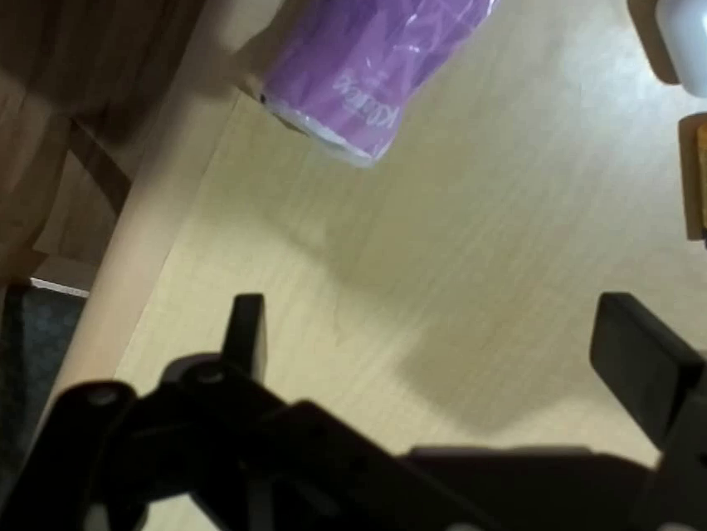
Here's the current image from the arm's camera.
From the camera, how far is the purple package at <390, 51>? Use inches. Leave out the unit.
9

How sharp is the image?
Slightly blurry

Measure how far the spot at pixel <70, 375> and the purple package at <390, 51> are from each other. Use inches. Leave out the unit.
9

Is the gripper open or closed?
Open

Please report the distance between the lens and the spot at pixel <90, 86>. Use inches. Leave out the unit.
39

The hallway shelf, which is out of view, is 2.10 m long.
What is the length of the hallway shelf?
The hallway shelf is 2.10 m long.

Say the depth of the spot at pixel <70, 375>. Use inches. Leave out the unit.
13

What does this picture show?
A black gripper is over a light wooden table with a purple Kleenex package near the top and parts of other objects at the right edge.

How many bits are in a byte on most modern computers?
Eight bits

